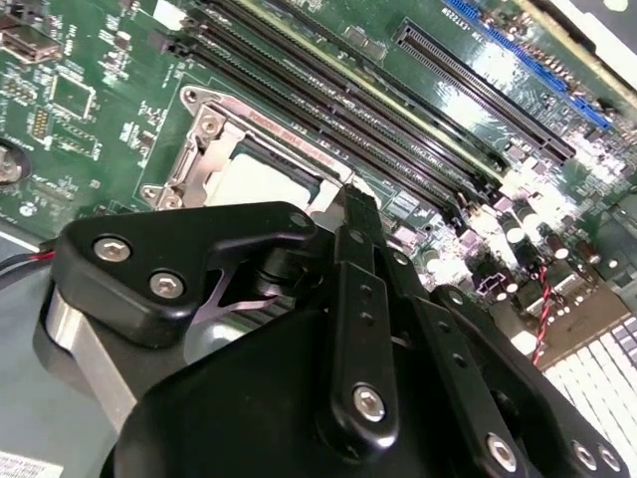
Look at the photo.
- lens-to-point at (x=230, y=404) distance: 0.061 metres.
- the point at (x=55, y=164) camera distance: 0.190 metres.
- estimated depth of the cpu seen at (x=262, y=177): 0.177 metres.
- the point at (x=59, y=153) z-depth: 0.186 metres.
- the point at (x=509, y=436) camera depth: 0.069 metres.
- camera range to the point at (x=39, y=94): 0.170 metres.
